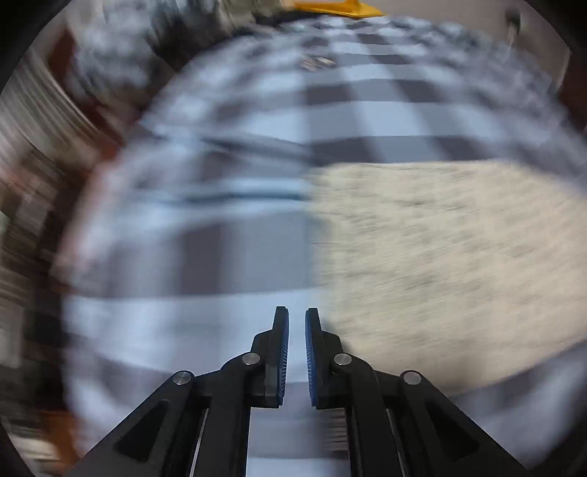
Give me the depth of the surface at column 377, row 237. Answer: That's 17.0 centimeters.
Give me the depth of the surface at column 281, row 344. Answer: That's 8.7 centimeters.
Give me the depth of the surface at column 386, row 179. Answer: That's 18.2 centimeters.
